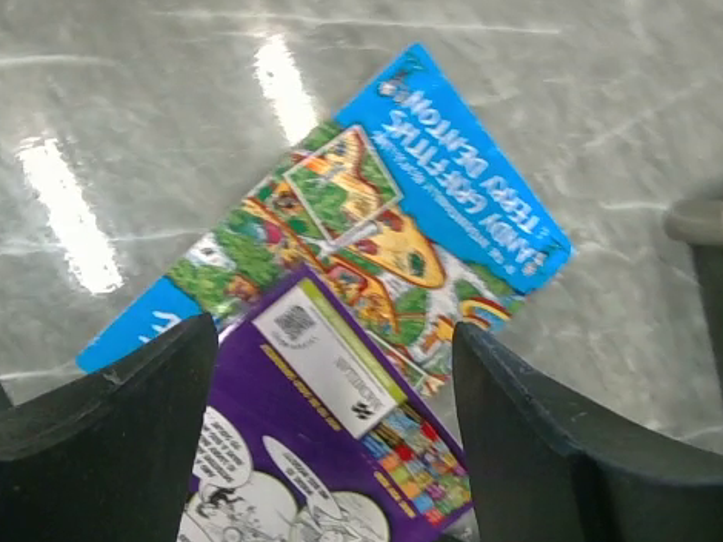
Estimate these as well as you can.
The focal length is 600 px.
The approach depth from the fingertips to the purple book is about 0.011 m.
The arm's lateral step to align the jaws with the purple book is 0.005 m to the left.
